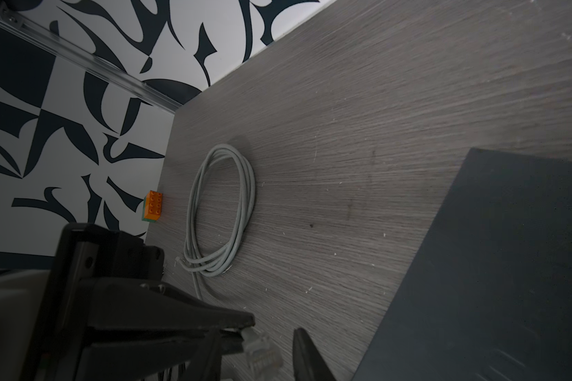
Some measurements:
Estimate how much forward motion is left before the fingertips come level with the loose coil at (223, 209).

~10.6 inches.

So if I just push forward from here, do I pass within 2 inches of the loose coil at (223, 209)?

No.

